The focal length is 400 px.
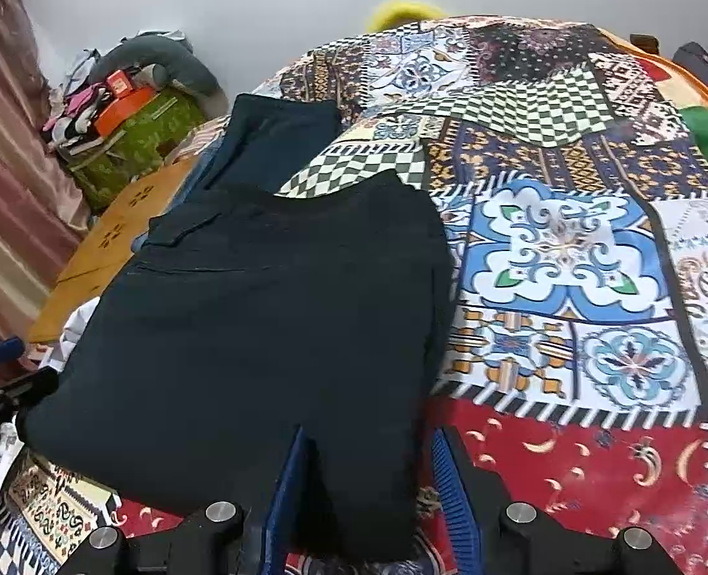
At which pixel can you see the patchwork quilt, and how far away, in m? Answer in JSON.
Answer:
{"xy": [573, 275], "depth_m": 0.222}

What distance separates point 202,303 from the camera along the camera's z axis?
0.639 ft

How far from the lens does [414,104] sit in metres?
0.43

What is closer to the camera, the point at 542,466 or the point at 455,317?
the point at 542,466

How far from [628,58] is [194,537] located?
0.64 meters

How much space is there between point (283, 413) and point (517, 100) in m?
0.49

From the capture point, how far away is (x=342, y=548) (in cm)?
10.8

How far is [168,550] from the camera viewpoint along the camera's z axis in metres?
0.06

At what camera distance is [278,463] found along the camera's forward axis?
0.09m

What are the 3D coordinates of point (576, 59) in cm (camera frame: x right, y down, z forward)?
(30.9, -34.1, 43.9)

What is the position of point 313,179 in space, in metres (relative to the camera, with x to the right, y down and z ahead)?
(-0.040, -0.106, 0.379)

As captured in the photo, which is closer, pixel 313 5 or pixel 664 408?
pixel 664 408

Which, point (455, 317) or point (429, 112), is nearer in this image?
point (455, 317)

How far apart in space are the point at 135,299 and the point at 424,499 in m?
0.19

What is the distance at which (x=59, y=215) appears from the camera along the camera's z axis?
146.9 cm

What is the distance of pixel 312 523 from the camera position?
0.11 meters

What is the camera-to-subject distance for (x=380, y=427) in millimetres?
131

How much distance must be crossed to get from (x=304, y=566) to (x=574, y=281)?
212mm
